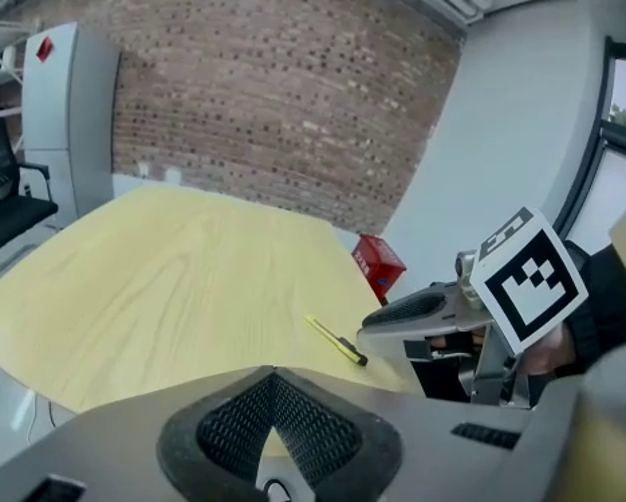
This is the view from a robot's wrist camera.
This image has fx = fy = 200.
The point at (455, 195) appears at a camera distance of 129 centimetres.
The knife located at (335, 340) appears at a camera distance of 24 centimetres.
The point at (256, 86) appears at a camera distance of 120 centimetres.
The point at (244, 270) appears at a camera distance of 29 centimetres.
